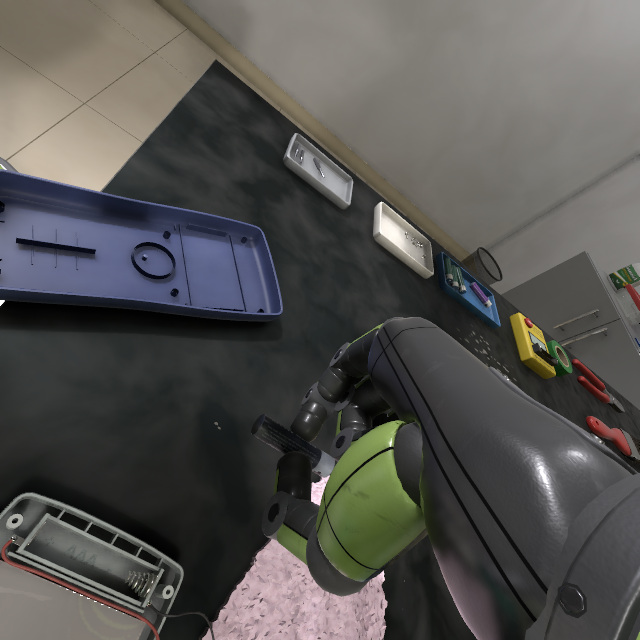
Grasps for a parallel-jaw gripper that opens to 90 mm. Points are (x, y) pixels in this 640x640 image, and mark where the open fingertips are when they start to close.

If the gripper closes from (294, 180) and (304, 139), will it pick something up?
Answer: Yes

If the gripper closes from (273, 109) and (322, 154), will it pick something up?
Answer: No

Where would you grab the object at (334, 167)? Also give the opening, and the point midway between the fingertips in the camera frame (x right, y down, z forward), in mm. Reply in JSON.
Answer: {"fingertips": [[278, 140], [330, 184]], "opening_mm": 75, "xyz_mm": [-17, -180, 414]}

